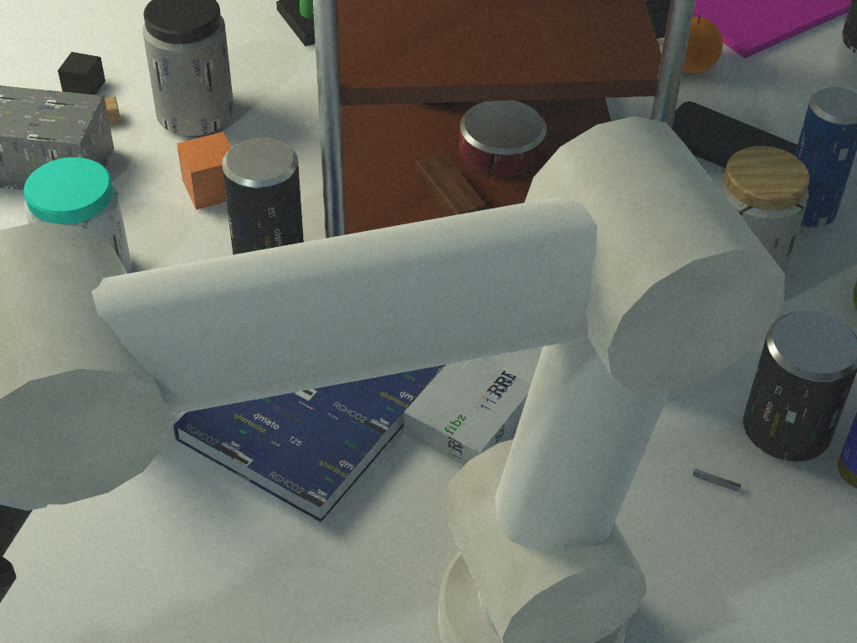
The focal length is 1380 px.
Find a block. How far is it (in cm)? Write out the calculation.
Pixel: (204, 168)
Endpoints: (200, 137), (216, 204)
Apparent size = sqrt((216 - 200)^2 + (204 - 137)^2) = 69 px
Actual size ≈ 6.6 cm
Depth = focal length * actual size / apparent size = 1380 * 6.6 / 69 = 132.0 cm
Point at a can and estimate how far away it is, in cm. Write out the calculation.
Pixel: (263, 195)
Endpoints: (226, 198), (300, 189)
Apparent size = sqrt((300 - 226)^2 + (198 - 189)^2) = 75 px
Actual size ≈ 6.5 cm
Depth = focal length * actual size / apparent size = 1380 * 6.5 / 75 = 119.6 cm
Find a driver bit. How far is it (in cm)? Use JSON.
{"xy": [716, 480], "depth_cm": 111.4}
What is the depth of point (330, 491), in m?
1.082
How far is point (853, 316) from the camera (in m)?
1.249
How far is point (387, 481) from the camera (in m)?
1.114
